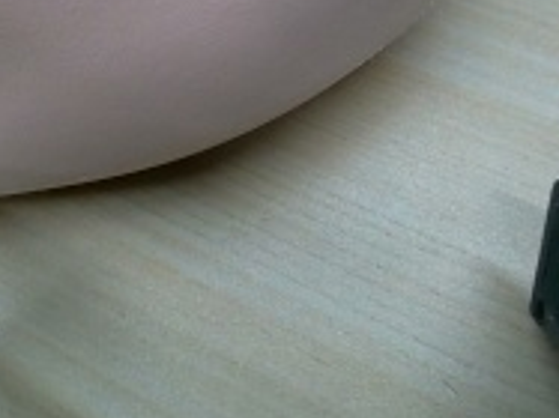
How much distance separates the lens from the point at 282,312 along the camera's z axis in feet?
0.370

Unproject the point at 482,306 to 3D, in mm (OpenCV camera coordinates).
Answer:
(33, 16, 115)

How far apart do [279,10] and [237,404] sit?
63mm

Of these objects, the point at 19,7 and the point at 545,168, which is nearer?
the point at 19,7

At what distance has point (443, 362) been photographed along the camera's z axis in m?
0.111

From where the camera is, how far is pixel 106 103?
10.0 centimetres

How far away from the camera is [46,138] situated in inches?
4.00

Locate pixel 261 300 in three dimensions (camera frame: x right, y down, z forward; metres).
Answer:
(-0.003, 0.016, 0.114)

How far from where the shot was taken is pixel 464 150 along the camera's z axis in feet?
0.418

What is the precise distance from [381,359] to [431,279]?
0.056ft

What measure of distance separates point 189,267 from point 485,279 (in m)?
0.051

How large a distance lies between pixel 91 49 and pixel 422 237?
0.066 meters

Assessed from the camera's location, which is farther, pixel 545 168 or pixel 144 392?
pixel 545 168

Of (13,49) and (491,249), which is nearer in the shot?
(13,49)

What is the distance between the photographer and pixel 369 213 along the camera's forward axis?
0.121 meters

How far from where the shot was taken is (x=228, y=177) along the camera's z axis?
12.3cm

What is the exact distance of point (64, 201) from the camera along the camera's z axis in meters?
0.119

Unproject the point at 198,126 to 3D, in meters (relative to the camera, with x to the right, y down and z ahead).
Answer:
(-0.014, -0.014, 0.108)

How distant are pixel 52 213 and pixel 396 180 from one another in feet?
0.211

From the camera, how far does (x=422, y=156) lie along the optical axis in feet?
0.415

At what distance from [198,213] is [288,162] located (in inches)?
0.78
